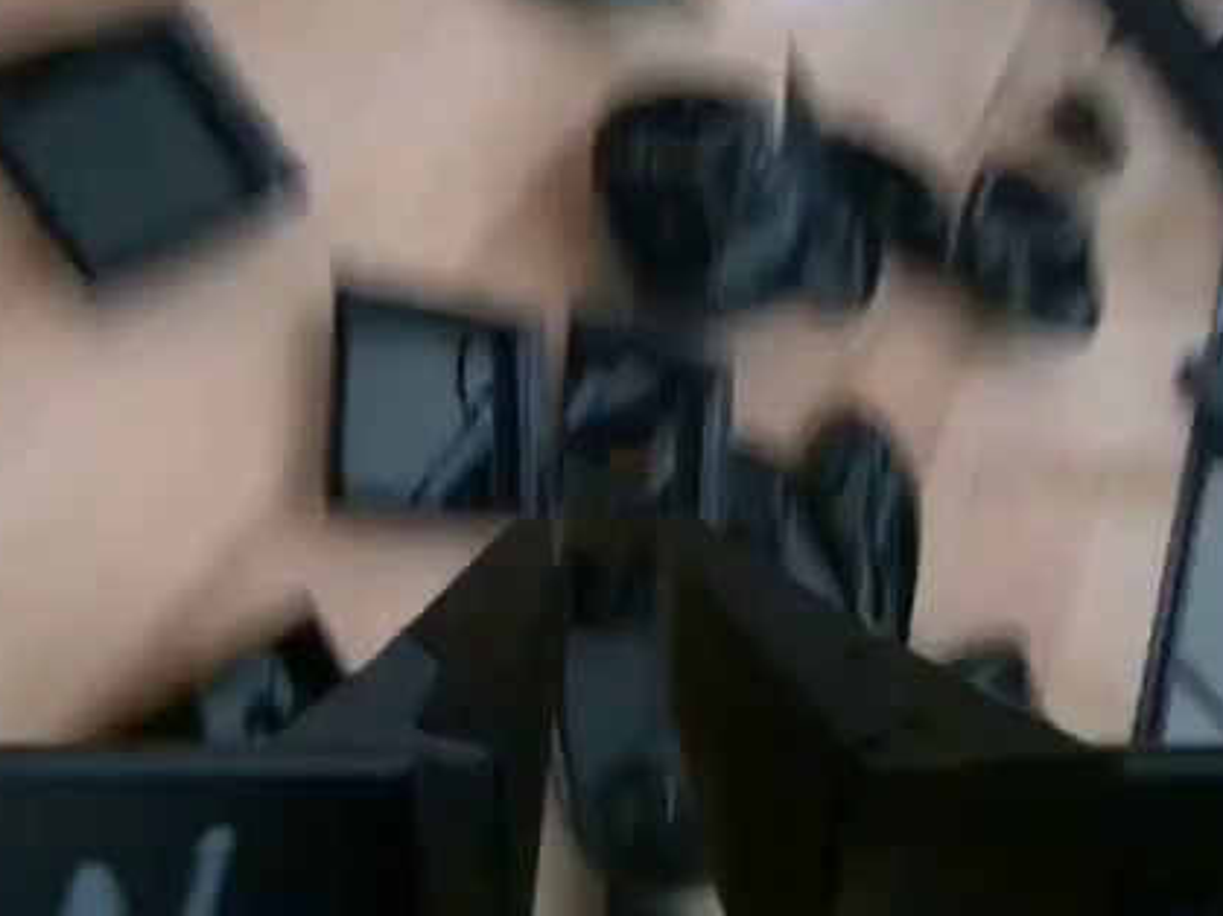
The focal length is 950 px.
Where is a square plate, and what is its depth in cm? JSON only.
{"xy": [144, 158], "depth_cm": 22.7}
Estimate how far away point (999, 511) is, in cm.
37.8
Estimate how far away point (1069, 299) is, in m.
0.406
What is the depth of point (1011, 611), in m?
0.367
